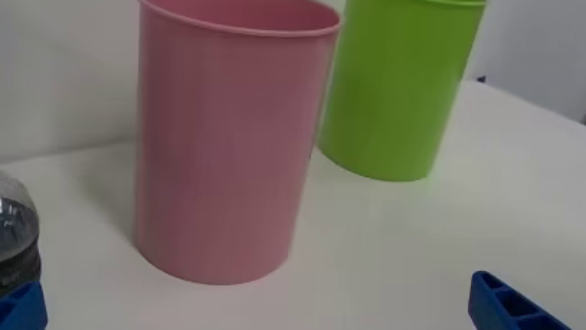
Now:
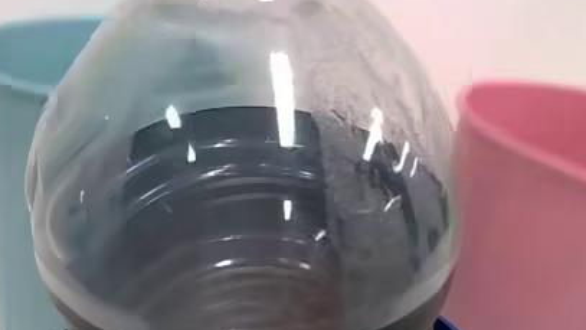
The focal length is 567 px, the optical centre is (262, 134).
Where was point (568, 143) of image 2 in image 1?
[236, 13]
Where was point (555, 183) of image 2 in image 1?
[190, 21]
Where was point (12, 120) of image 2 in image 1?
out of view
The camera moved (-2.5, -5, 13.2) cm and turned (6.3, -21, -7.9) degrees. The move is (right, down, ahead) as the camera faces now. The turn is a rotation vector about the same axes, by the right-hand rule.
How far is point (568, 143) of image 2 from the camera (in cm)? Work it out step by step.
In image 1: (236, 13)
Lens distortion: small
Corrected for the turn = (236, 13) rotated by (-6.3, 21, 7.9) degrees = (462, 85)
Shift in x = 462 - 568 = -106 px
Pixels from centre = 462 - 262 = 200 px
Depth = (focal length * move right - pixels from centre * move ahead) / shift = (567 * (-2.5) - 200 * 13.2) / (-106) = (-1417.5 - 2640) / (-106) = -4057.5 / (-106) = 38.3 cm
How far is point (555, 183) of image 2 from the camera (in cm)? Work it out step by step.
In image 1: (190, 21)
Lens distortion: small
Corrected for the turn = (190, 21) rotated by (-6.3, 21, 7.9) degrees = (412, 89)
Shift in x = 412 - 555 = -143 px
Pixels from centre = 412 - 262 = 150 px
Depth = (focal length * move right - pixels from centre * move ahead) / shift = (567 * (-2.5) - 150 * 13.2) / (-143) = (-1417.5 - 1980) / (-143) = -3397.5 / (-143) = 23.8 cm
